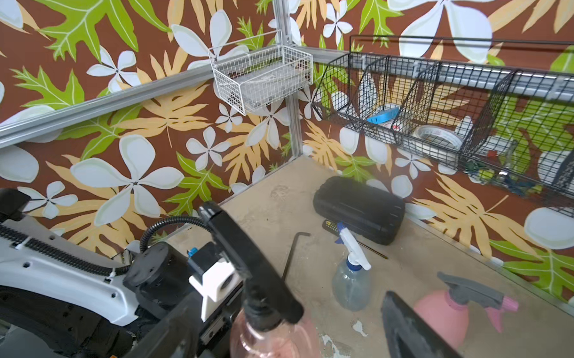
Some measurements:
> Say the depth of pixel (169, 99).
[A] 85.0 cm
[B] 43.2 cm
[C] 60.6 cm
[C]
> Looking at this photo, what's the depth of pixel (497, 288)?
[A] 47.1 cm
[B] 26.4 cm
[A]
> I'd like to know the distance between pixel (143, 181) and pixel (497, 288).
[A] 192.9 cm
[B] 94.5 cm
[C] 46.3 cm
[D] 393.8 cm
[B]
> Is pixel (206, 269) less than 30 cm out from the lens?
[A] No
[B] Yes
[B]
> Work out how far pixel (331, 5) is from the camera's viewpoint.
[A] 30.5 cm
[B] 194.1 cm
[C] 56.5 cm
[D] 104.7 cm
[C]
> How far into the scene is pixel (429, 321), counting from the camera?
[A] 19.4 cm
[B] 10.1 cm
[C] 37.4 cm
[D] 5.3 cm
[C]
